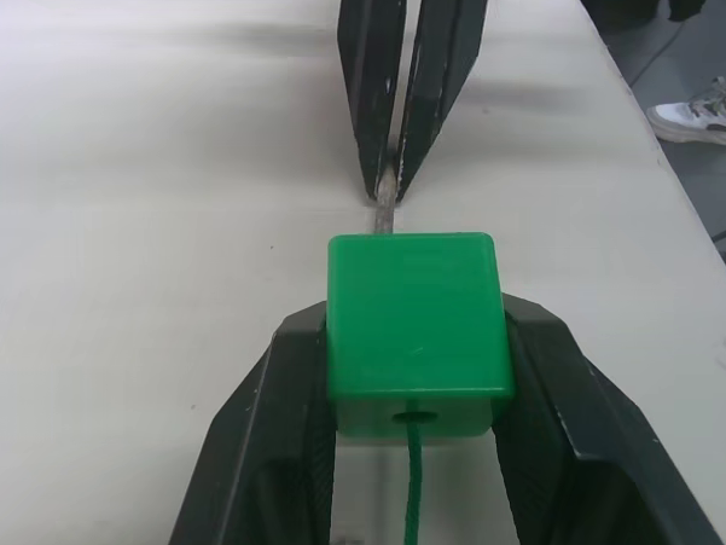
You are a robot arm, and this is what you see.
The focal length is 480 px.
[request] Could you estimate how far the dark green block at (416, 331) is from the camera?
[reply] The estimated depth of the dark green block at (416, 331) from the camera is 7.3 centimeters.
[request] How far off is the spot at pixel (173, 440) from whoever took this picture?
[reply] Looking through the camera, the spot at pixel (173, 440) is about 9.0 centimeters away.
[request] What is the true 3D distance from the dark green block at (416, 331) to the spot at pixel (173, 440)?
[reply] The Euclidean distance from the dark green block at (416, 331) to the spot at pixel (173, 440) measures 5.3 centimeters.
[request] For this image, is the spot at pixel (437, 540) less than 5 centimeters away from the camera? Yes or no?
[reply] no
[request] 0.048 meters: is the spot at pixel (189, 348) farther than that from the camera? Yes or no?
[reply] yes
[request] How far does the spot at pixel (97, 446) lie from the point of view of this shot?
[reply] The z-distance from the camera to the spot at pixel (97, 446) is 9.0 centimeters.
